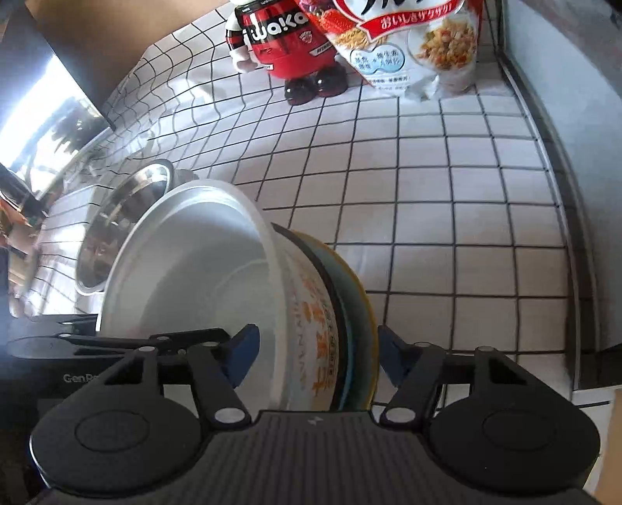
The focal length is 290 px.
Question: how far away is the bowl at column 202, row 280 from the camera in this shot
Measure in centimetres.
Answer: About 15.3 centimeters.

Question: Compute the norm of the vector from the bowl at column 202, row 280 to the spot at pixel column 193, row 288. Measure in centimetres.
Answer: Close to 0.8 centimeters.

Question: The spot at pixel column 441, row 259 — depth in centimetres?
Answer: Around 19.8 centimeters.

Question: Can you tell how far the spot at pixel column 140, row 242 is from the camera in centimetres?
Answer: Roughly 12.9 centimeters from the viewpoint.

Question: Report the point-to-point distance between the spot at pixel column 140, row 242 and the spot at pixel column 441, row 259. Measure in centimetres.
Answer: The distance is about 19.4 centimeters.

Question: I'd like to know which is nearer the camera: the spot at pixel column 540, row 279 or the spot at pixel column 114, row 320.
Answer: The spot at pixel column 114, row 320, by the look of it.

